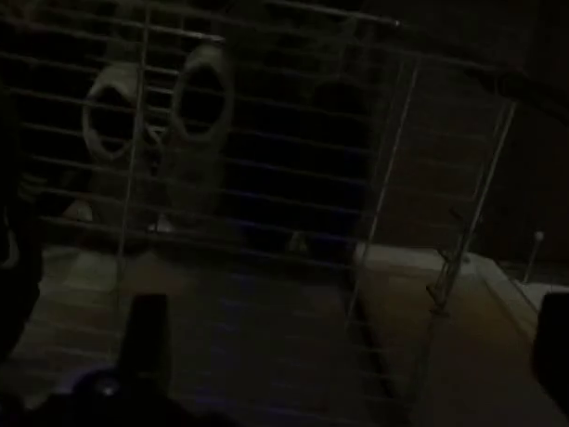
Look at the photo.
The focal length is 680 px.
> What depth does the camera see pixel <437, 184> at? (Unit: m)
It's 1.320 metres away.
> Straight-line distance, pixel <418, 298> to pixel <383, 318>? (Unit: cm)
About 12.6 centimetres apart.
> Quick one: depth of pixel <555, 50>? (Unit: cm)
Somewhere near 125.4 centimetres.
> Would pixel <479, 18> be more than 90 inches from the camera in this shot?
no
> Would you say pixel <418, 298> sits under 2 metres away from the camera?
yes
